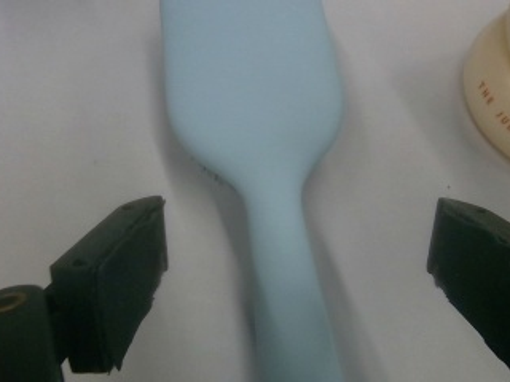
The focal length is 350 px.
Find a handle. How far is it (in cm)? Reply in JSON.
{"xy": [297, 358], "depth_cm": 10.8}
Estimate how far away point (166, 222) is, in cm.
15.1
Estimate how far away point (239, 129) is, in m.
0.130
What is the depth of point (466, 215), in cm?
8.2
